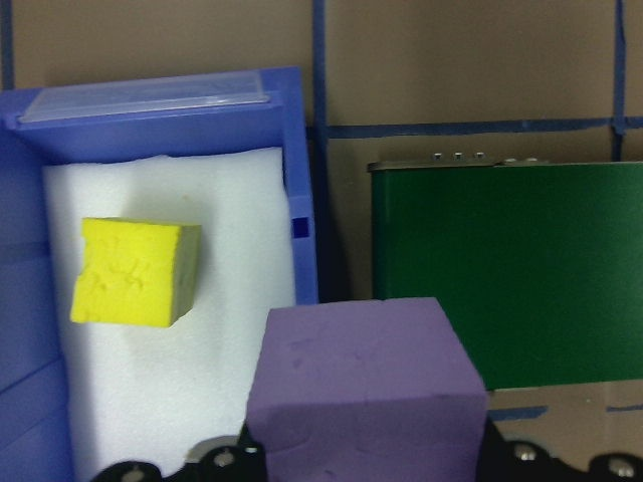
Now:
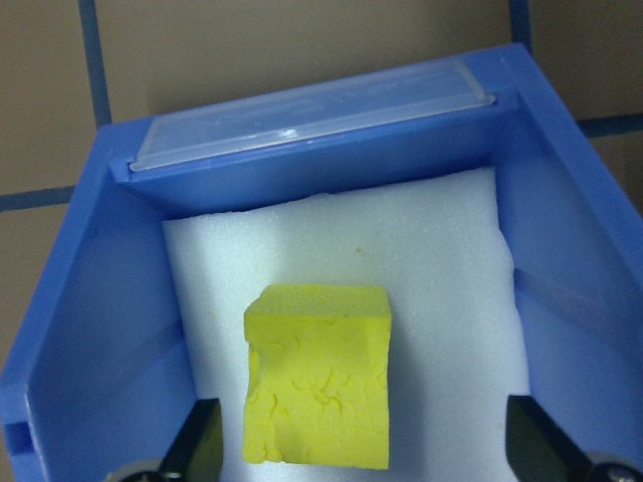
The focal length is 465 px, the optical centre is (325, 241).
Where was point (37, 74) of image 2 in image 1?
out of view
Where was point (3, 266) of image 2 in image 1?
out of view
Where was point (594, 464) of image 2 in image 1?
on the gripper
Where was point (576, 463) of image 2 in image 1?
on the gripper
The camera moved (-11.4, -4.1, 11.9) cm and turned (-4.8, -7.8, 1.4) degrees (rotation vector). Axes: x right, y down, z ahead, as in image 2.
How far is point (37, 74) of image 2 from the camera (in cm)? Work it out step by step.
Same point in image 1: out of view, so can't triangulate
Depth by eye ≈ 27.2 cm
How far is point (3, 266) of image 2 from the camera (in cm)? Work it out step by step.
Same point in image 1: out of view, so can't triangulate
Depth by eye ≈ 29.2 cm
